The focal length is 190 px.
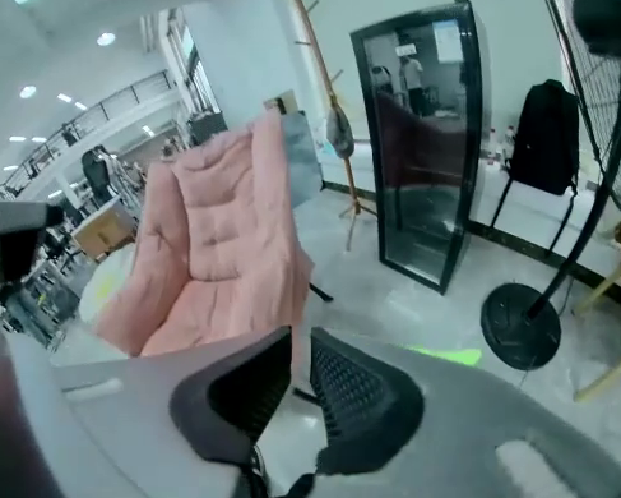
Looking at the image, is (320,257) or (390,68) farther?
(320,257)

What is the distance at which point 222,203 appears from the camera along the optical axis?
2.232 feet

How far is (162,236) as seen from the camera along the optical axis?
63.3 cm

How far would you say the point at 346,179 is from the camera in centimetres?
169.5

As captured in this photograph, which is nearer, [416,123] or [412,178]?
[416,123]

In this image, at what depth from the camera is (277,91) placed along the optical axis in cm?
153.4

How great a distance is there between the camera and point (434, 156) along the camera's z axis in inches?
20.67

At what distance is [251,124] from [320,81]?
1.306 metres

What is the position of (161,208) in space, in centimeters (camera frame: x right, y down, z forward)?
(-58.9, -15.2, 62.9)

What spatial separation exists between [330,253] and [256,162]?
80.6 cm

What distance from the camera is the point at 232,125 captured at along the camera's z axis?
2741mm

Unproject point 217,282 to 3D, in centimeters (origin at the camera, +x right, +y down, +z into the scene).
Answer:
(-35.5, 13.3, 68.8)

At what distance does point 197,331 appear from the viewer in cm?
54.9

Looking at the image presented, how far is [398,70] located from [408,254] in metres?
0.756

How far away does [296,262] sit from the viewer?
44.6cm

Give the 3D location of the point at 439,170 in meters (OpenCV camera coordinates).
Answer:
(0.429, -0.253, 0.542)

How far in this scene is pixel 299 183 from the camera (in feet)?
5.664

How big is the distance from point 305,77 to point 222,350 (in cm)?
196.8

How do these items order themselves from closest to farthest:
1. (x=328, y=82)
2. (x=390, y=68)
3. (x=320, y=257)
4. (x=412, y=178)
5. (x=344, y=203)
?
(x=390, y=68), (x=412, y=178), (x=328, y=82), (x=320, y=257), (x=344, y=203)

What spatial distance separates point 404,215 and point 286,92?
62.25 inches

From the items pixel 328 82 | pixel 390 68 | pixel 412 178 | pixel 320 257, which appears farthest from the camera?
pixel 320 257

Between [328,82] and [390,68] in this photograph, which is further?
[328,82]

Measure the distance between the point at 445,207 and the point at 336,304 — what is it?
665mm
